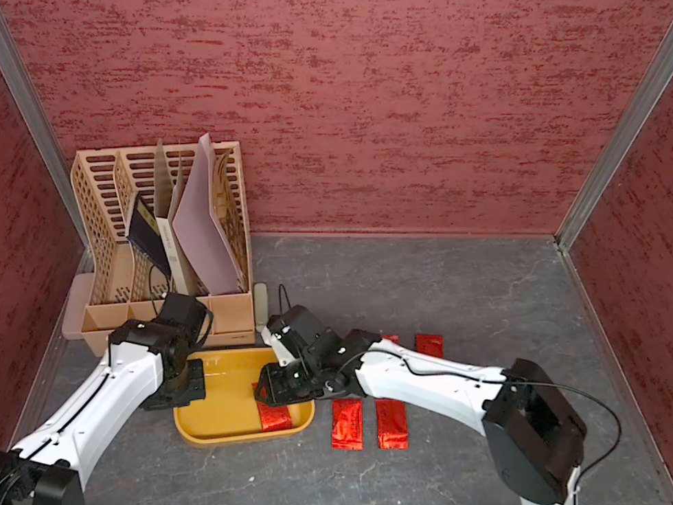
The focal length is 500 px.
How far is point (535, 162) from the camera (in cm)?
110.7
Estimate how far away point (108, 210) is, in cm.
111.6
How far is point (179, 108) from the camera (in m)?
1.000
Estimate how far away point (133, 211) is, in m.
1.036
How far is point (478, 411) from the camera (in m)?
0.518
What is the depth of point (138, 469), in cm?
87.3
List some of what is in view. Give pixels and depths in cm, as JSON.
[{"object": "brown cardboard sheet", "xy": [161, 165], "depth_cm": 101.9}, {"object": "dark blue booklet", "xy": [142, 233], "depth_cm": 99.9}]
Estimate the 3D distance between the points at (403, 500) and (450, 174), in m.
0.698
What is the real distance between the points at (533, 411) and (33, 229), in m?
0.972
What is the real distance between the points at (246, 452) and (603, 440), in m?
0.656
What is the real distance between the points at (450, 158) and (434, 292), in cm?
29.9
